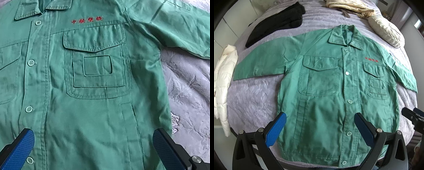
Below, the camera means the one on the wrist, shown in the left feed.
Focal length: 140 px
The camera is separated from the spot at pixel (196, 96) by 0.262 m.
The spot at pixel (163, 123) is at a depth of 0.236 m.
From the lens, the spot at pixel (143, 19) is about 0.297 m away.
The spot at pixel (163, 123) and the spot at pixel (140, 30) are 0.194 m apart.
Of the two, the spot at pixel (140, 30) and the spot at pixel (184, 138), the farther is the spot at pixel (140, 30).
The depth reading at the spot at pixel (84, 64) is 0.281 m.
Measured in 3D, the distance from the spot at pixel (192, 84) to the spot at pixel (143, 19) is 0.183 m.
